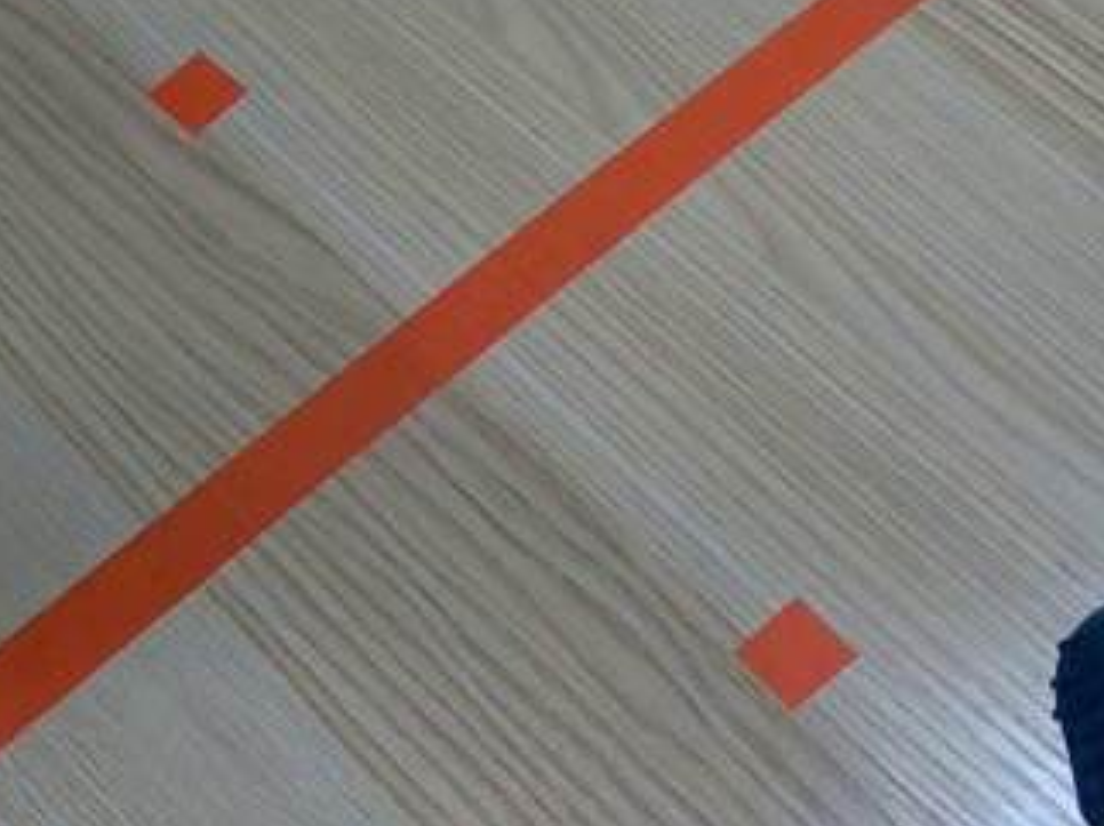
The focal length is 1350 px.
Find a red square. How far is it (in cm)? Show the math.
Location: (797, 649)
Edge pixels: (764, 623), (825, 684)
Span in pixels = sqrt((825 - 764)^2 + (684 - 623)^2) = 86 px
True span ≈ 1.9 cm
Depth = focal length * true span / span in pixels = 1350 * 1.9 / 86 = 29.8 cm
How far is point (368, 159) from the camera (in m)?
0.346
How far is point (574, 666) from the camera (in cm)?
29.9
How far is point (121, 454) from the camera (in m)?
0.317
